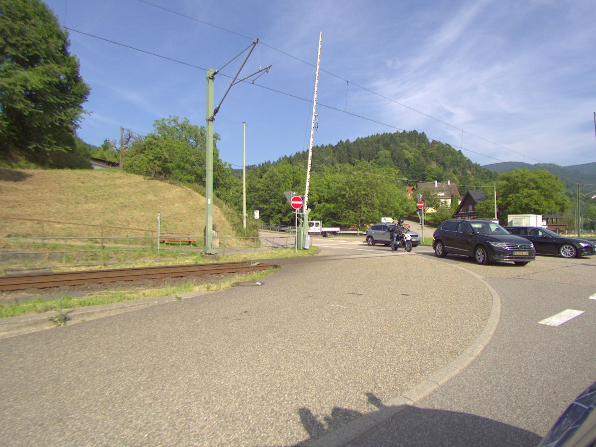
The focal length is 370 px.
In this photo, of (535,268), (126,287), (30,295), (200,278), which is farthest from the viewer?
(535,268)

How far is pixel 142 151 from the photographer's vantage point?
38173 mm

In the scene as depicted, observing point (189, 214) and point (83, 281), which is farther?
point (189, 214)

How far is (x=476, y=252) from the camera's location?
1415 centimetres

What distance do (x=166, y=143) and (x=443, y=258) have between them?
3671 cm

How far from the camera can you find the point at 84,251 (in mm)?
14029

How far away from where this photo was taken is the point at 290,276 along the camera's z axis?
9.77 m

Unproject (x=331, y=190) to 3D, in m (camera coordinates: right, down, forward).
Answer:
(6.05, -5.73, 66.79)

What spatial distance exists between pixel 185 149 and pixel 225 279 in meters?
43.4

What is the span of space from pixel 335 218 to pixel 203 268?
56.6 meters

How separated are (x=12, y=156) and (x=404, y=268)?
32541 millimetres

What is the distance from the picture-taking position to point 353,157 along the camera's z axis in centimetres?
5887

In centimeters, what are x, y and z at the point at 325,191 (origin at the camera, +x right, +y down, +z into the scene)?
(464, -527, 6358)

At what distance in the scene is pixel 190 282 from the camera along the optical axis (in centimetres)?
845

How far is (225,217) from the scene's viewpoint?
2954cm

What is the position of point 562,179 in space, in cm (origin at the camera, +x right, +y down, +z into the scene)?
(4442, -713, 6349)

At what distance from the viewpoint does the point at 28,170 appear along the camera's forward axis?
84.0 feet

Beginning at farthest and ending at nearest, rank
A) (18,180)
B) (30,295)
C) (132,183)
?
1. (132,183)
2. (18,180)
3. (30,295)

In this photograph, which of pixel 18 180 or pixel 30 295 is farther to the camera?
pixel 18 180

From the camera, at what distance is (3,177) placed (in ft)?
72.5

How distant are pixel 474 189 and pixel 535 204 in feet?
56.4

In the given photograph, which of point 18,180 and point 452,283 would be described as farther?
point 18,180

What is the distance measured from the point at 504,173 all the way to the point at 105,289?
78372 mm
